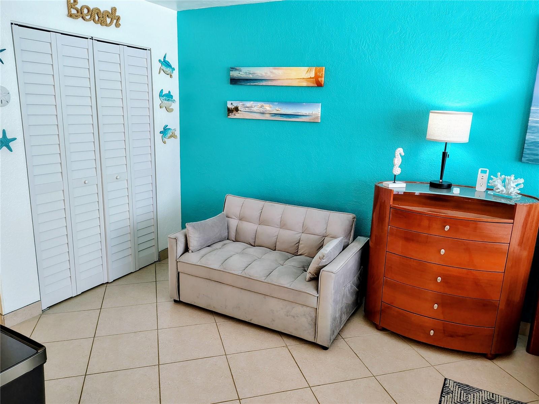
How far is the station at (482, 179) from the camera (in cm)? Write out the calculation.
Edge pixels: (484, 168), (480, 191)
Actual size: about 16.1 cm
Apparent size = sqrt((484 - 480)^2 + (191 - 168)^2) = 23 px
Focal length: about 370 px
Depth = focal length * actual size / apparent size = 370 * 16.1 / 23 = 259.0 cm
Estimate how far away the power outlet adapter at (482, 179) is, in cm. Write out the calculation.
Edge pixels: (483, 168), (480, 191)
Actual size: about 16.1 cm
Apparent size = sqrt((483 - 480)^2 + (191 - 168)^2) = 23 px
Depth = focal length * actual size / apparent size = 370 * 16.1 / 23 = 259.0 cm
